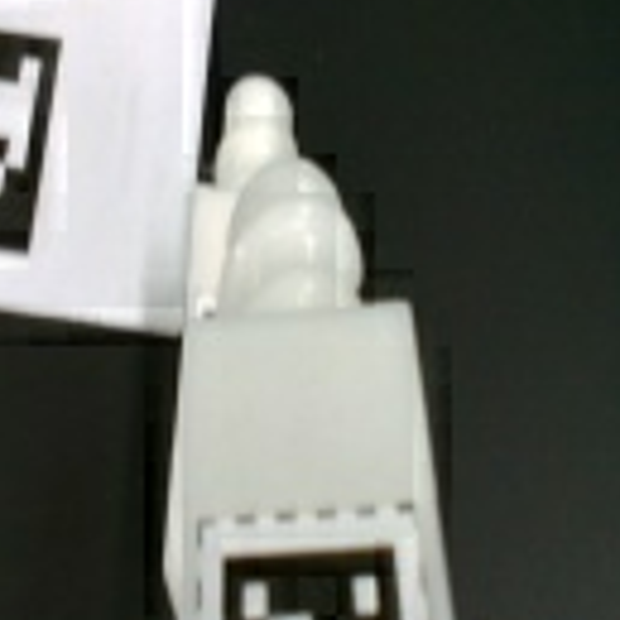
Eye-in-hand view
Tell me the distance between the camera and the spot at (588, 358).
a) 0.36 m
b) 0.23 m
b) 0.23 m

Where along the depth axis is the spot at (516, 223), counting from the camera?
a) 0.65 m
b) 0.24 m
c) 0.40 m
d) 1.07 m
b) 0.24 m

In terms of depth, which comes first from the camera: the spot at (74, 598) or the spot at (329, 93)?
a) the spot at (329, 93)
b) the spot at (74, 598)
b) the spot at (74, 598)

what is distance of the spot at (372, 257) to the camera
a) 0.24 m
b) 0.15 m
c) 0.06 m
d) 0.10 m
a) 0.24 m

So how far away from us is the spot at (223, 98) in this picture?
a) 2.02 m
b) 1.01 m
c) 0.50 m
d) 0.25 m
d) 0.25 m

